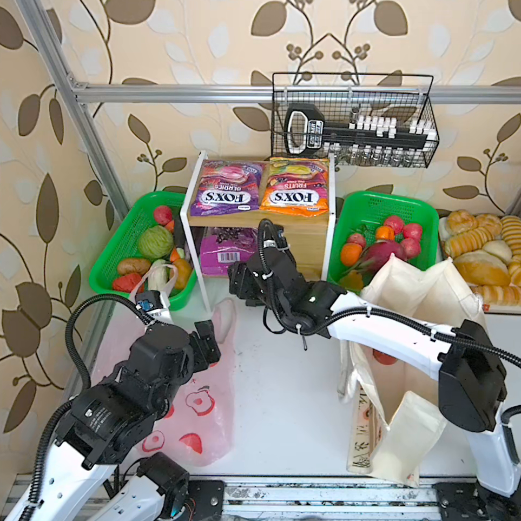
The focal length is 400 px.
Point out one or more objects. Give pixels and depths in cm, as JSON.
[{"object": "orange tangerine", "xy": [351, 251], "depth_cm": 107.5}, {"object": "large round bread loaf", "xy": [480, 266], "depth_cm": 104.4}, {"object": "green cabbage", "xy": [156, 242], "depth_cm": 105.8}]
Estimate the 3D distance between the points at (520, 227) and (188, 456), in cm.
106.6
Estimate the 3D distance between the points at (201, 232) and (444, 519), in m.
0.74
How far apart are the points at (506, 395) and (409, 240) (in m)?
0.59
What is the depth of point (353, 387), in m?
0.64
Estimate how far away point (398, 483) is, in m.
0.78
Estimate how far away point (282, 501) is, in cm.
76.3
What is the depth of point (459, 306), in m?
0.74
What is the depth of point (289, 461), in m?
0.81
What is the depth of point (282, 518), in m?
0.74
